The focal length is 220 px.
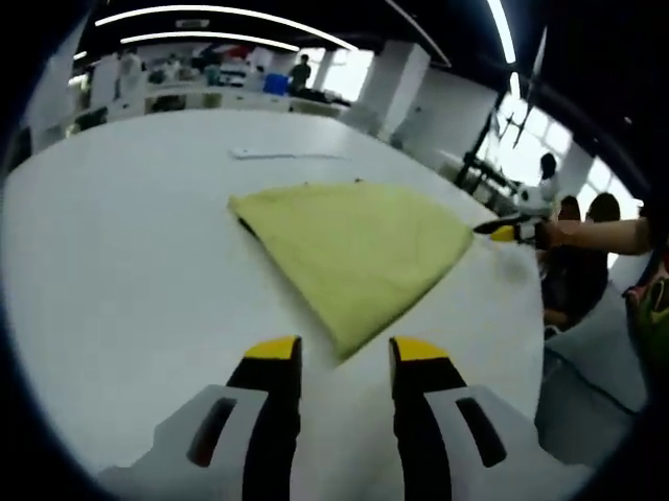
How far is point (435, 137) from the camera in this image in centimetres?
399.5

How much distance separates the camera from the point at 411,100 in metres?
3.708

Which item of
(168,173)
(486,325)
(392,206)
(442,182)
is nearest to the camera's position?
(486,325)

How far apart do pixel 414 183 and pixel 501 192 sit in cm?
181.0

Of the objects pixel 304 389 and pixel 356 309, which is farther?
pixel 356 309

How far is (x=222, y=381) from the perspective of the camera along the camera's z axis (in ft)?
0.332

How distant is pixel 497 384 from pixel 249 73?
3.280m

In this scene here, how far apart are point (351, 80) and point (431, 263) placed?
18.346 feet

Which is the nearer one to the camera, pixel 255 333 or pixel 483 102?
pixel 255 333

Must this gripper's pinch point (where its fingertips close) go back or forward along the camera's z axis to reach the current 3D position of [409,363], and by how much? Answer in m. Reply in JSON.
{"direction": "back", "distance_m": 0.042}

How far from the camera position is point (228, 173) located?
11.41 inches

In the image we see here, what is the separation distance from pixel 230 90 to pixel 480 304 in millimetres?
2685

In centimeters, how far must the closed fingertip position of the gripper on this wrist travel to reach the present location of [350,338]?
3.4

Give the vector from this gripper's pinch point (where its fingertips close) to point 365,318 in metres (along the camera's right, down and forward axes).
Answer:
(0.020, 0.009, 0.048)

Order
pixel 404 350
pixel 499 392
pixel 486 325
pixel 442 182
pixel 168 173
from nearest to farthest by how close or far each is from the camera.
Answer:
pixel 404 350 → pixel 499 392 → pixel 486 325 → pixel 168 173 → pixel 442 182

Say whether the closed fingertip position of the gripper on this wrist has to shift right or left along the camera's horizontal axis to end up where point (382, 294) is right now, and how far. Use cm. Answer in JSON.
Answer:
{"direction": "right", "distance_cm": 3.8}

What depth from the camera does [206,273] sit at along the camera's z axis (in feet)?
0.512

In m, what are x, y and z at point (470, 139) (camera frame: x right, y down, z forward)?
(2.555, -2.125, 3.557)

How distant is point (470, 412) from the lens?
0.156 ft

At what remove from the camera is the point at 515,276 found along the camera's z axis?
0.344 metres

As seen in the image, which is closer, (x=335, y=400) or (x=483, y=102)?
(x=335, y=400)

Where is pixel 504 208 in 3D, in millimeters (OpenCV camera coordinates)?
(1617, -371, 1786)

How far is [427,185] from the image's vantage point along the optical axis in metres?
0.587

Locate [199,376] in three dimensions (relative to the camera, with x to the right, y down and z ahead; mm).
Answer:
(-88, 80, 97)

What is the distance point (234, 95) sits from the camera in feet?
5.245

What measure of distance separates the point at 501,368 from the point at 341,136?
807 millimetres

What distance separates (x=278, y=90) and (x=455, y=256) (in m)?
2.652
